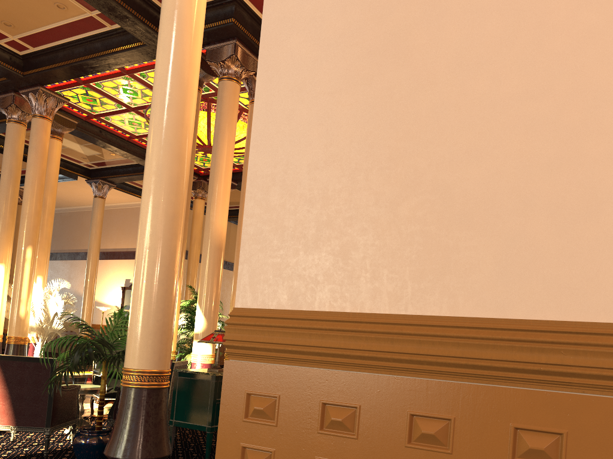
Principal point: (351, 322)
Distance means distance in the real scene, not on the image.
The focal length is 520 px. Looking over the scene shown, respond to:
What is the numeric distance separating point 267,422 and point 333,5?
1.54 metres

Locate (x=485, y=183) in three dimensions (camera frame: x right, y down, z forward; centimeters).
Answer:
(42, -43, 162)

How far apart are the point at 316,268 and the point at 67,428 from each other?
5557mm

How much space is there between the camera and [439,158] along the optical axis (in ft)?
5.55

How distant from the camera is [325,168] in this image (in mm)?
1873

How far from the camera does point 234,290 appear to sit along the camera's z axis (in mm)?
8991

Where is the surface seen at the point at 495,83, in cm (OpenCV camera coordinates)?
(45, -75, 163)

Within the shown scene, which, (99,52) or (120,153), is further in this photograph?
(120,153)

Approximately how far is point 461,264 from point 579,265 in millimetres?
339

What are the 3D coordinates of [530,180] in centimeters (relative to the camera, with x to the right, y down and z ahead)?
(54, -43, 156)

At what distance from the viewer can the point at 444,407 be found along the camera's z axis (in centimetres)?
160

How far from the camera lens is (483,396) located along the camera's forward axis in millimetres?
1557

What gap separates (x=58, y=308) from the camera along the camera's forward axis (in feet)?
37.8

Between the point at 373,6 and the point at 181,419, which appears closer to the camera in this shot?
the point at 373,6

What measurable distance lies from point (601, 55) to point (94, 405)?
8361 mm

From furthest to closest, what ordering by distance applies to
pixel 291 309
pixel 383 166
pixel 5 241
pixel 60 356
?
pixel 5 241 → pixel 60 356 → pixel 291 309 → pixel 383 166

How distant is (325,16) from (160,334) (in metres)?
2.86

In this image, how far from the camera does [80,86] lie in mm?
10828

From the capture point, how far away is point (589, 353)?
4.71ft

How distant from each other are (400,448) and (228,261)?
21057mm

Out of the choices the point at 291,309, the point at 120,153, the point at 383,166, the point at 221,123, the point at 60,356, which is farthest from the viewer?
the point at 120,153

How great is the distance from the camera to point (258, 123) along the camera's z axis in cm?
202

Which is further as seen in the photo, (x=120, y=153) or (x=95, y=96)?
(x=120, y=153)
